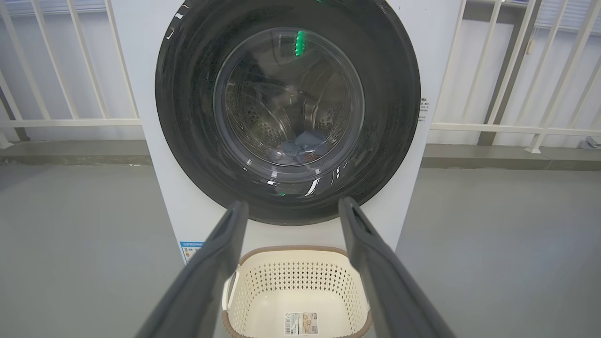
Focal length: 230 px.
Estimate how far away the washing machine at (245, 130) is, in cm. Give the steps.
Real size ≈ 55.4 cm
Edge pixels: (144, 130), (427, 130)
Size in the image = 427 − 144 = 283 px
Depth = focal length × real size ÷ size in the image = 230 × 55.4 ÷ 283 = 45.0 cm
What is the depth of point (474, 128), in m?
1.296
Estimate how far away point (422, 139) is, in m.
0.462
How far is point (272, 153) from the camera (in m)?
0.508
